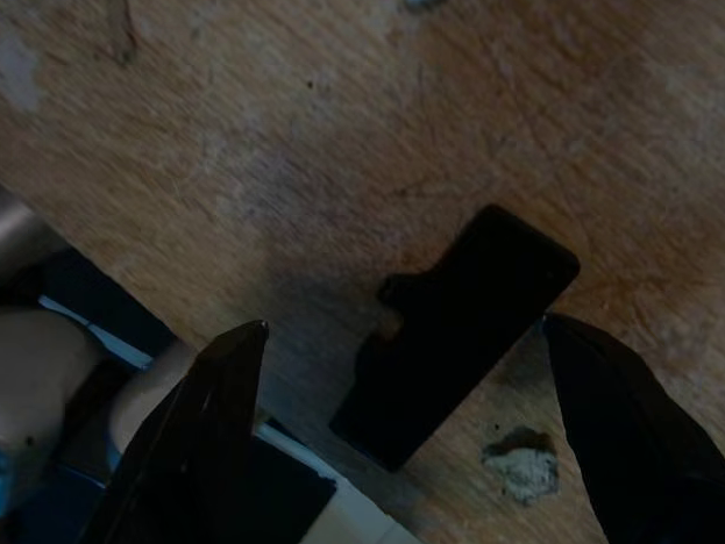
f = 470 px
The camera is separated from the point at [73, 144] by 13 cm.
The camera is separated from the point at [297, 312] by 13 cm.
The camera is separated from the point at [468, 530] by 14 cm.
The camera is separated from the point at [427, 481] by 14 cm.
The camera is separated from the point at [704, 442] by 7 cm.
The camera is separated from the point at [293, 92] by 11 cm.
